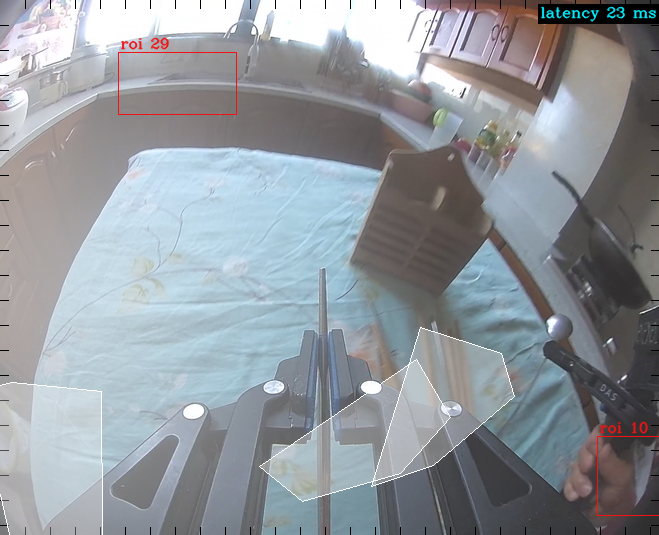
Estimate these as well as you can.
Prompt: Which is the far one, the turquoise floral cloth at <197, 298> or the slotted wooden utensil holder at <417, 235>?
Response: the slotted wooden utensil holder

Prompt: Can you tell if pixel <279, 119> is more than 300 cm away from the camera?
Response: nope

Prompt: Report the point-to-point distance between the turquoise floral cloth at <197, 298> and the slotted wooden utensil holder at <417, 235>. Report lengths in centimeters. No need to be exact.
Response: ~26 cm

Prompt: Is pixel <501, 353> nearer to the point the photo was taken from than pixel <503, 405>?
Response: nope

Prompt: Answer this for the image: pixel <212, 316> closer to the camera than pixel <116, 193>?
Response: yep

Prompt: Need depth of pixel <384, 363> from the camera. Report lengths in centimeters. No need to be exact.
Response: ~25 cm

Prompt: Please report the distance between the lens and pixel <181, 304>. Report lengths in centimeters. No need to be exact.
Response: ~23 cm

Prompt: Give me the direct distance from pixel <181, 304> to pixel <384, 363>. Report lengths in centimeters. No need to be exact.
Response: ~22 cm

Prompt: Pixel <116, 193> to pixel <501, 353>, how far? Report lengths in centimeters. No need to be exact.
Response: ~65 cm

